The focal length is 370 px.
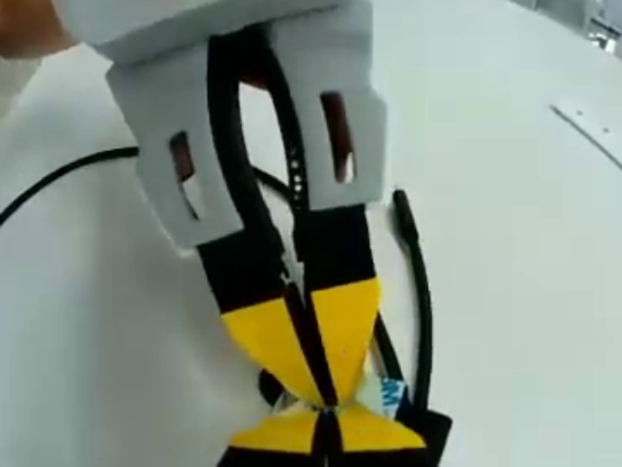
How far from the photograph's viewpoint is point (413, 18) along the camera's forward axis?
47.2cm

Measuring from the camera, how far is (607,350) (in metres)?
0.131

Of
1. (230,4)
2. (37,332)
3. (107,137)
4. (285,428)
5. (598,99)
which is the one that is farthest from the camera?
(598,99)

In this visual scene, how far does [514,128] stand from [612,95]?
29.4 cm

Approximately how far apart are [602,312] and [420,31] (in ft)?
1.368

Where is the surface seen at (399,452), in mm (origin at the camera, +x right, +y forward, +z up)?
(21, 73, -52)

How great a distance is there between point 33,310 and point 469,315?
216 mm

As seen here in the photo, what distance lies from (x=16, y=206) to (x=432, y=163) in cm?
29.3

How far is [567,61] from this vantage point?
1.392 feet

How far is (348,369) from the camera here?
0.107 m

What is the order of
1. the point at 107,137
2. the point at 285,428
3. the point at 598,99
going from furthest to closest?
the point at 598,99 → the point at 107,137 → the point at 285,428

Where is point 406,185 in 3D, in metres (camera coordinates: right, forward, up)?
(0.056, 0.208, 0.028)

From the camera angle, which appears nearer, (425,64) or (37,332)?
(37,332)

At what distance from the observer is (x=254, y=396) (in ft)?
0.419

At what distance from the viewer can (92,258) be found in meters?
0.170

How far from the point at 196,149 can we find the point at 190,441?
10.3 cm

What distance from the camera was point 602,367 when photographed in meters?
0.125

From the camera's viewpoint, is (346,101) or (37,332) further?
(37,332)

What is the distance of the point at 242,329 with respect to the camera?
0.105m

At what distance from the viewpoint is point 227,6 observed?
0.234 ft

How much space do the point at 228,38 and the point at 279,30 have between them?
0.058ft

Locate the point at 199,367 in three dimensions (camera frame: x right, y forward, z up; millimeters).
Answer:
(-45, 135, -54)

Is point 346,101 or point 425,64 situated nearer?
point 346,101
